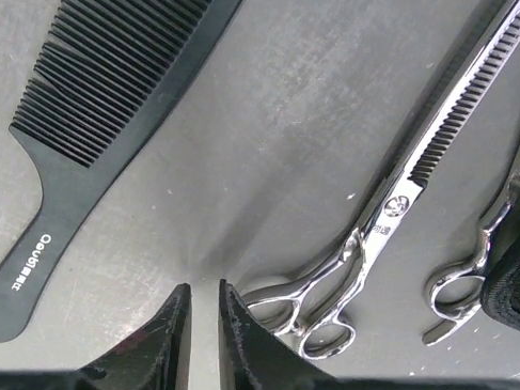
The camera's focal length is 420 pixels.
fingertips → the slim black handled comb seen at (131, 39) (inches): 3.3
